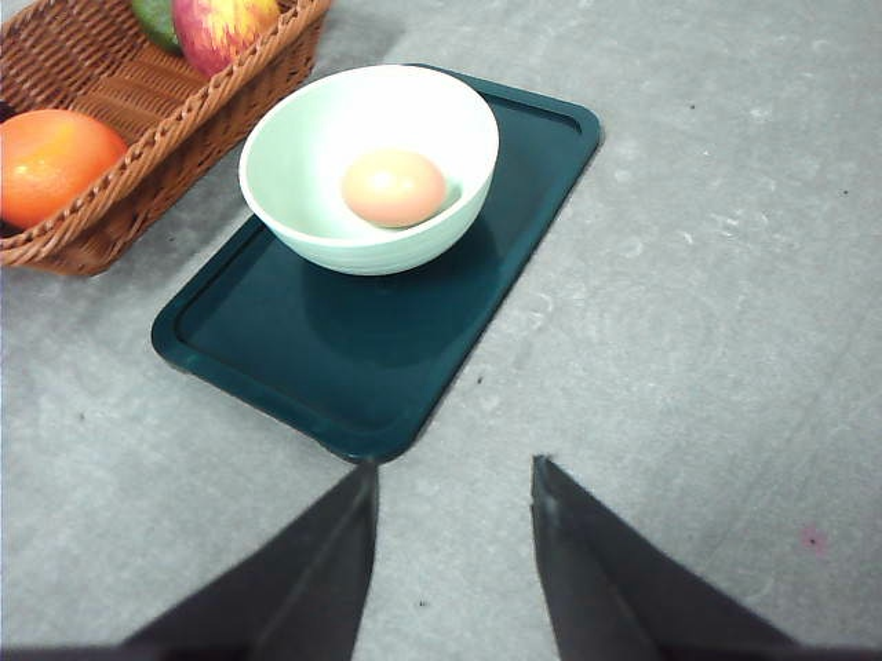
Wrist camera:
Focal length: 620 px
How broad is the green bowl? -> 12.7 centimetres.
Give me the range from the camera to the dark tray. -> 31.9 centimetres.
